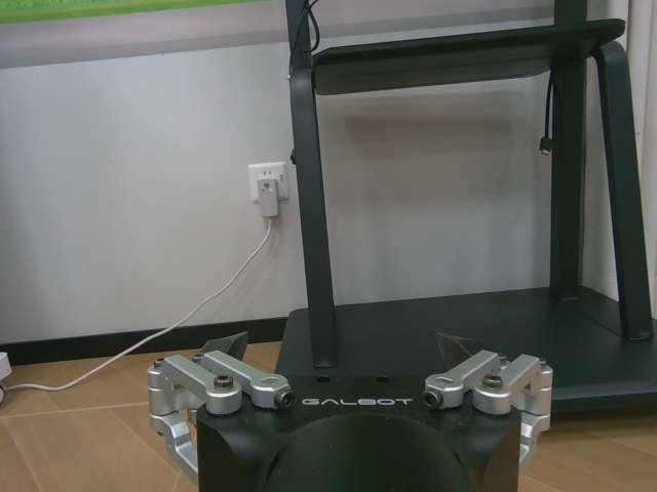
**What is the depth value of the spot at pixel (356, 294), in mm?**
987 millimeters

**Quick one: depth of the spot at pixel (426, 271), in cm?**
98.3 centimeters

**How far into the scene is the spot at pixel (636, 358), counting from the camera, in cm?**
60.7 centimeters

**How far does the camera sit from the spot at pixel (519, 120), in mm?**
915 millimeters

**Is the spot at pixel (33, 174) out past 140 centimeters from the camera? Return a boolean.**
false

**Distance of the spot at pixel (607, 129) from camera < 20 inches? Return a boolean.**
false

